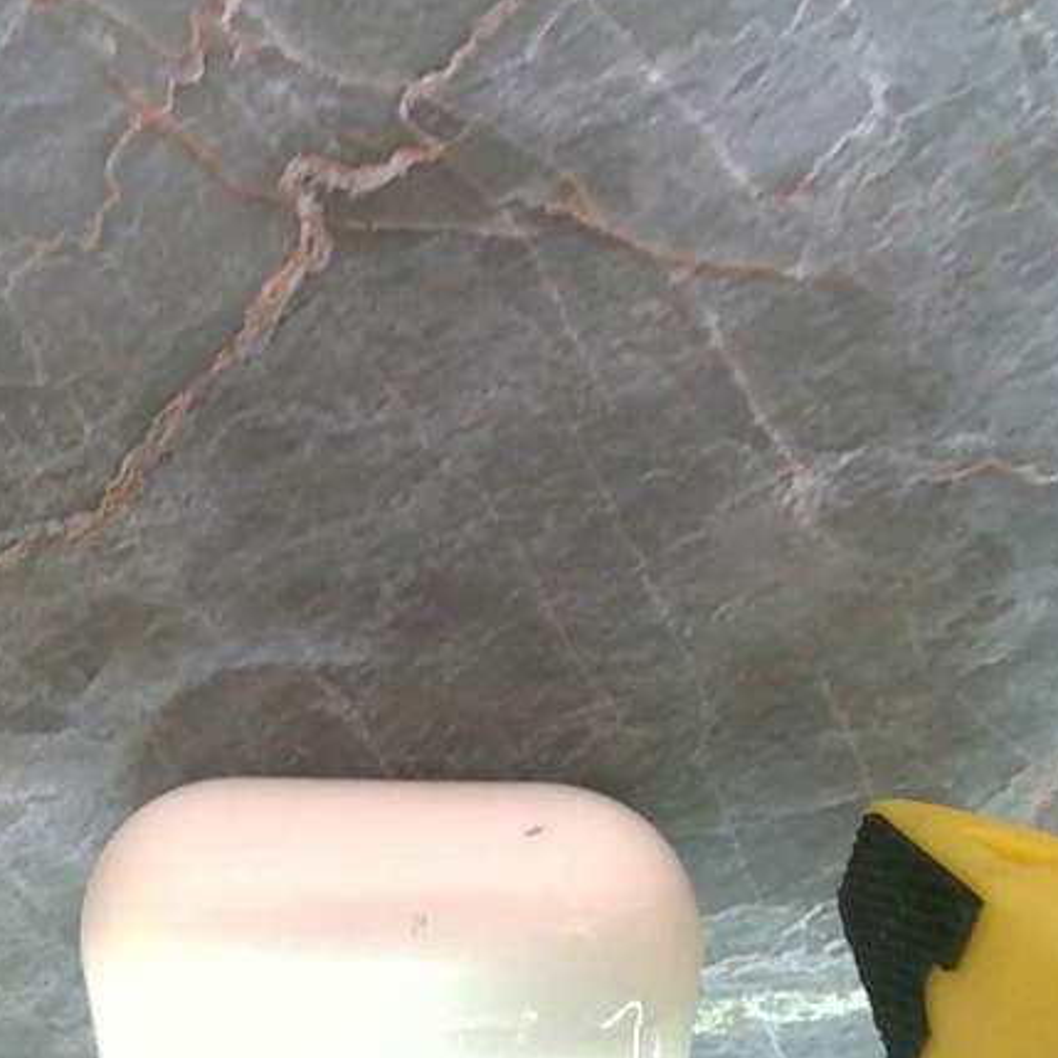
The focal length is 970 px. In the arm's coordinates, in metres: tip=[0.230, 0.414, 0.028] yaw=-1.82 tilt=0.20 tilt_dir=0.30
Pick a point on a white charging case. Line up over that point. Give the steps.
White charging case: at (393, 913)
Going straight down, the gripper lands at: (393, 842)
Offset right in the image ~ 0.000 m
Offset up in the image ~ -0.001 m
Image right, in the arm's axes = (cos(yaw), sin(yaw)) = (cos(-1.82), sin(-1.82)) = (-0.247, -0.969)
Image up, in the arm's axes = (-sin(yaw), cos(yaw)) = (0.969, -0.247)
Move = offset right * image right + offset up * image up = 0.000 * (-0.247, -0.969) + (-0.001) * (0.969, -0.247) = (-0.001, 0.000) m
Target = tip + move = (0.230, 0.414) + (-0.001, 0.000) = (0.229, 0.414) m
Distance to move = sqrt((-0.001)**2 + 0.000**2) = 0.001 m
Lined up before the move (within 0.02 m)? 0.001 < 0.02, so yes
